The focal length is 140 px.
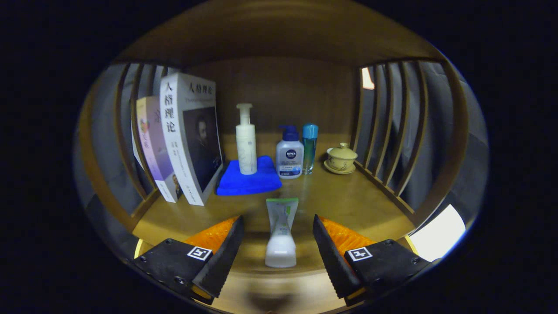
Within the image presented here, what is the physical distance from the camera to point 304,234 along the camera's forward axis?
0.185m

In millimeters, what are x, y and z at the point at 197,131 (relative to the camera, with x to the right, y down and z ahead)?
(-152, -66, 219)

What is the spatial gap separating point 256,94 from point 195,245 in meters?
0.388

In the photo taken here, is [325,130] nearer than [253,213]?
No

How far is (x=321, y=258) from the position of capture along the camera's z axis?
14.2 cm

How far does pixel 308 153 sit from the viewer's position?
12.88 inches

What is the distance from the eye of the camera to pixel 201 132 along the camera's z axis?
0.235 metres

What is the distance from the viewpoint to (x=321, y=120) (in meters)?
0.390

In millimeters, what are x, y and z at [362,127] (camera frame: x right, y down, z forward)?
(241, -119, 367)

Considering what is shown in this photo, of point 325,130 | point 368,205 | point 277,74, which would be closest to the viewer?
point 368,205

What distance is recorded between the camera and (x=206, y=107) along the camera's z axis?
0.794 ft

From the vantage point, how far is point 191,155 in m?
0.199

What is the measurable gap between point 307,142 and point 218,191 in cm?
22.3

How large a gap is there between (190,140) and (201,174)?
77 mm

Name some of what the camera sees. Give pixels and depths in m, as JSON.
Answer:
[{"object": "wooden countertop", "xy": [348, 205], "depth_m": 0.242}, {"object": "lidded tea cup", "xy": [341, 158], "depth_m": 0.321}, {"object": "white squeeze tube", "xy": [281, 233], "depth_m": 0.148}, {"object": "slim turquoise bottle", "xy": [310, 148], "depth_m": 0.320}, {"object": "tall white pump bottle", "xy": [246, 141], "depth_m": 0.287}, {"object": "folded blue cloth", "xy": [248, 179], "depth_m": 0.284}]

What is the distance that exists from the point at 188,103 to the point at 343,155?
13.61 inches

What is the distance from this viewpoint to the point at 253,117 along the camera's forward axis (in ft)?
1.209

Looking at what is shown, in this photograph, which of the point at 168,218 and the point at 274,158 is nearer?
the point at 168,218
